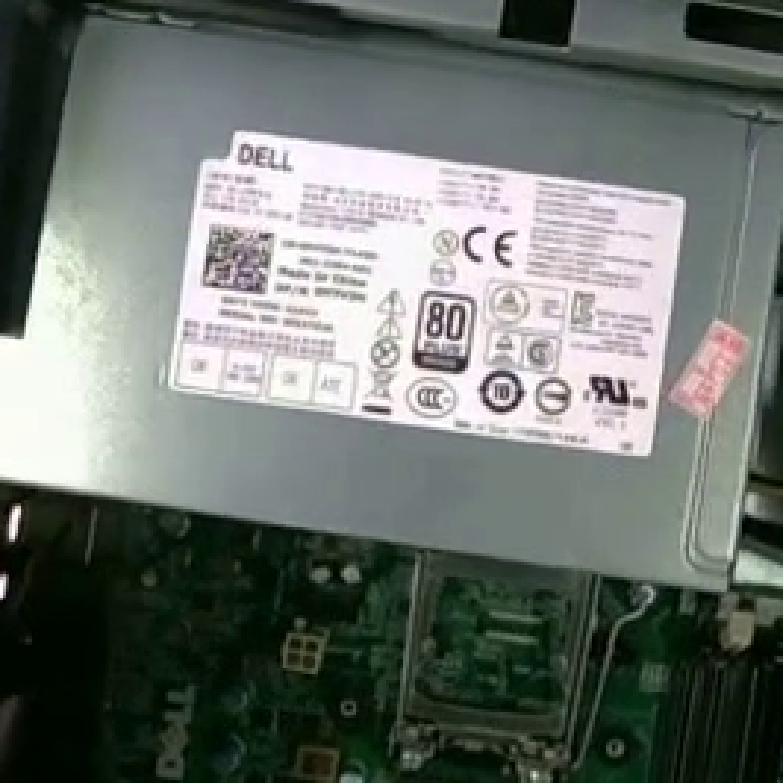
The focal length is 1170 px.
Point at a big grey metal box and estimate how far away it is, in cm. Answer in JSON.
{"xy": [451, 269], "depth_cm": 18.6}
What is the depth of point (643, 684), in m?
0.327
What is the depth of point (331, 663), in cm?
32.5
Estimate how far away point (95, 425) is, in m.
0.185
